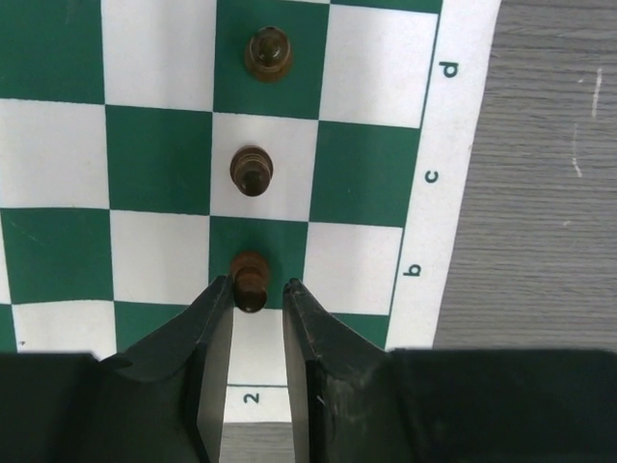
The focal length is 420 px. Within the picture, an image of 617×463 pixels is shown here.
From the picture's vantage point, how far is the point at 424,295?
0.573 feet

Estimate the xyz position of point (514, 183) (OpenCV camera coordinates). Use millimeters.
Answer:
(77, -18, 167)

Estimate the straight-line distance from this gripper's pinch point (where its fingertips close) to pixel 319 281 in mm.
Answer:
29

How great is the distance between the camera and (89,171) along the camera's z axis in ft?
0.462

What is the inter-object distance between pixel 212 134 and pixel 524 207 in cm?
12.2

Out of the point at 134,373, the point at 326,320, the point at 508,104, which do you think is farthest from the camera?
the point at 508,104

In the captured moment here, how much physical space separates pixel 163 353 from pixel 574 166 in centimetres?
16.4

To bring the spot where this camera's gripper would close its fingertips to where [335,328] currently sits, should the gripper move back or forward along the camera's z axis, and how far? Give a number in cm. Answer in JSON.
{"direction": "back", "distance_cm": 5.3}

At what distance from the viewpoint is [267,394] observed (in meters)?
0.178

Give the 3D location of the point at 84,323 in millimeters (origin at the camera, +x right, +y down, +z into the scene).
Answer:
(-89, 37, 157)

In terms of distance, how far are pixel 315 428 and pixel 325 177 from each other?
4.07 inches

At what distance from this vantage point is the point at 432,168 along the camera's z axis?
0.523 ft

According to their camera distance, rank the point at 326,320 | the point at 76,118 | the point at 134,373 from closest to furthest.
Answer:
the point at 134,373, the point at 326,320, the point at 76,118

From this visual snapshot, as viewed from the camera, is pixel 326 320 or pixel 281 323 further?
pixel 281 323

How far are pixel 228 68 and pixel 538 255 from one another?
0.461 ft

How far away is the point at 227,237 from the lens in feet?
0.510

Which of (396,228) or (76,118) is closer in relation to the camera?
(76,118)

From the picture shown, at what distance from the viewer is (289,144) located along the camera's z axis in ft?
0.489

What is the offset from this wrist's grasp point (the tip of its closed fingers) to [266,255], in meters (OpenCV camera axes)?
(0.003, -0.011, 0.012)

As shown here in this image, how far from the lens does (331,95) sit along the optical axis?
5.76 inches

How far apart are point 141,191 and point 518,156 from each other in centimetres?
14.0

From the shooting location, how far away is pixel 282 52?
0.386ft

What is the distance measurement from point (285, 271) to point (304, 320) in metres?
0.065

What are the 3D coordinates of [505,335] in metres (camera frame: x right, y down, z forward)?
(0.083, 0.044, 0.186)

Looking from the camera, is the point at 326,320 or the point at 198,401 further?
the point at 326,320

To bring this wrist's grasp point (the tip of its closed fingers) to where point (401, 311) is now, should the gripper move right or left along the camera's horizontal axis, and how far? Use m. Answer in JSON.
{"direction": "right", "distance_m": 0.057}

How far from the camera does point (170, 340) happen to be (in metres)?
0.084
